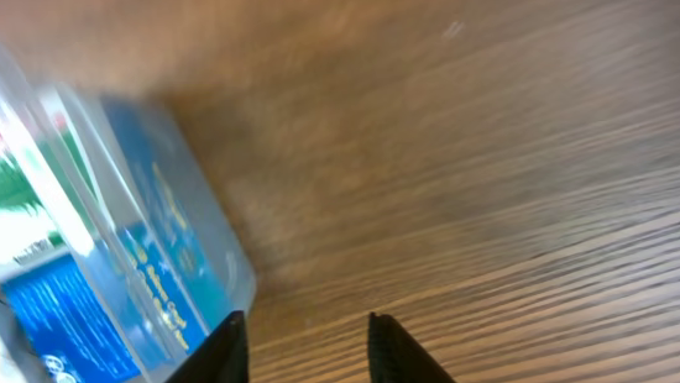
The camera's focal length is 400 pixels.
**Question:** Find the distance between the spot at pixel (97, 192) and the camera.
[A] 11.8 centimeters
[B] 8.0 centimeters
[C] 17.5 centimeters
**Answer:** A

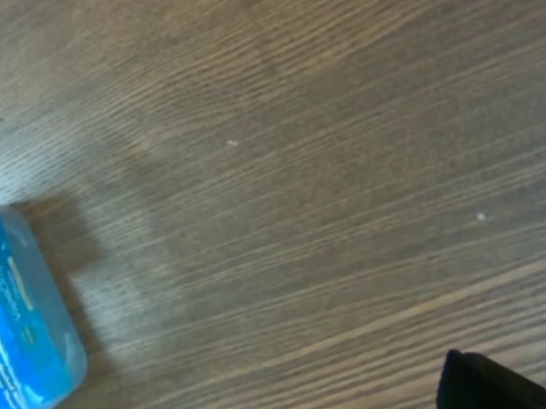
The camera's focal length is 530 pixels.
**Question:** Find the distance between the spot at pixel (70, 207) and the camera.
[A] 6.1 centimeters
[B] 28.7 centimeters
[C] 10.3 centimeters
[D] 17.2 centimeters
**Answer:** B

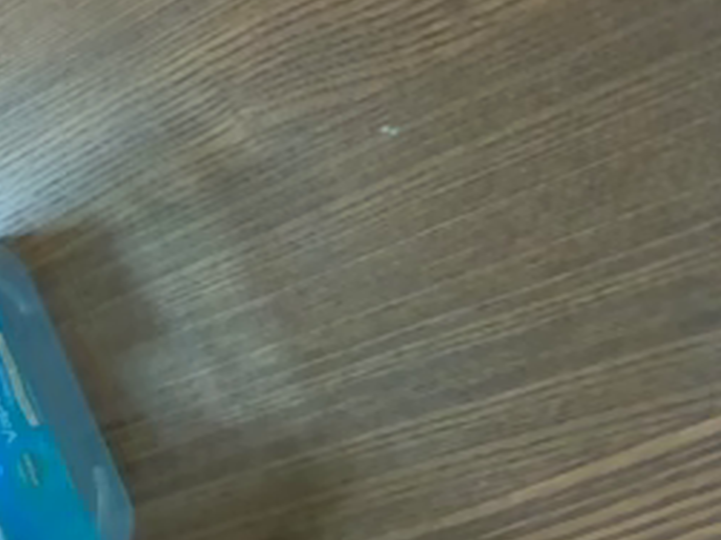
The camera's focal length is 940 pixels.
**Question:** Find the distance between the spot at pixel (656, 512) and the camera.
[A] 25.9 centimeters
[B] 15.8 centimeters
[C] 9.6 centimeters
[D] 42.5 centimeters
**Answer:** A

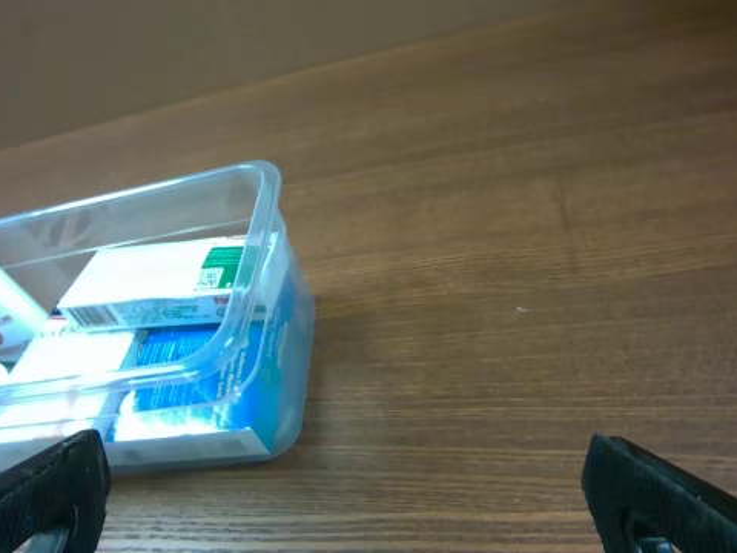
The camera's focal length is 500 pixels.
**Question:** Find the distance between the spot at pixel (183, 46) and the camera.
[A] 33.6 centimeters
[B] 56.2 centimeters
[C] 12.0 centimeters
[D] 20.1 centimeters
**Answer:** B

